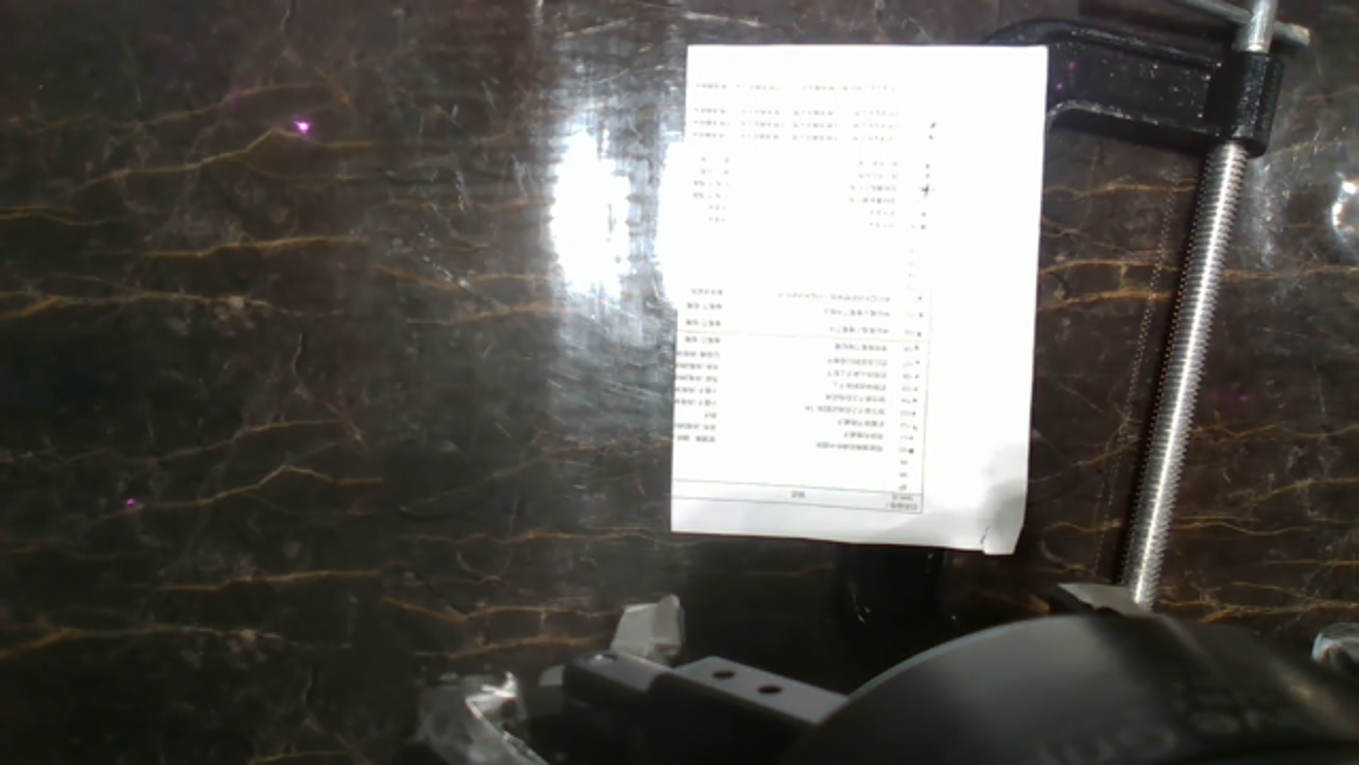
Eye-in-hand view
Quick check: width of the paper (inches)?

It measures about 6.1 inches.

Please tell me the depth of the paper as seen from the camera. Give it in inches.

Maybe 16.3 inches.

